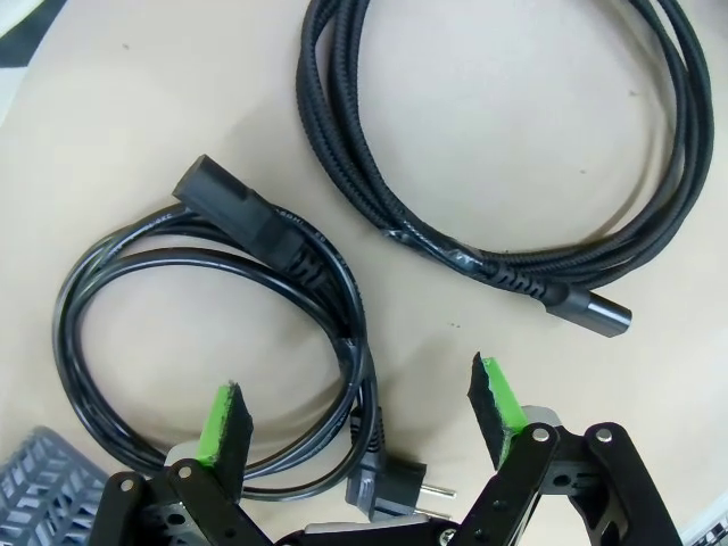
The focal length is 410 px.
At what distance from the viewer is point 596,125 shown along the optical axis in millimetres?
141

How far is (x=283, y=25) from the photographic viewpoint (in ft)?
0.42

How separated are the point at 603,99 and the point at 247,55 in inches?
5.49

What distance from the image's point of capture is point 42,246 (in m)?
0.15

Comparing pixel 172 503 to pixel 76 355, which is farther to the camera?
pixel 76 355

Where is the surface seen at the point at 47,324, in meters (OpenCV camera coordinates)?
(-0.167, 0.024, 0.169)

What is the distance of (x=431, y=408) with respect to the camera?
18.7 cm

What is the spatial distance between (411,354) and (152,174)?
0.431 ft

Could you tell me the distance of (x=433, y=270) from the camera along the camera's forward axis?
16.2 cm

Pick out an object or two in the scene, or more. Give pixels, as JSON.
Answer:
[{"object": "braided cable", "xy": [338, 159]}, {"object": "smooth cable", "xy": [347, 320]}]

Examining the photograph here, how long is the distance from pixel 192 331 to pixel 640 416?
249 mm

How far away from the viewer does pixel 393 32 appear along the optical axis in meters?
0.13

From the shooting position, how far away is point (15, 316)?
0.17 metres

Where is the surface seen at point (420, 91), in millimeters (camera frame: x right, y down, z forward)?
(19, -67, 137)

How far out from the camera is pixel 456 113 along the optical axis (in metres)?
0.14

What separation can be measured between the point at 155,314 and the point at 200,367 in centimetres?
3.2

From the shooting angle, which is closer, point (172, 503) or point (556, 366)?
point (172, 503)
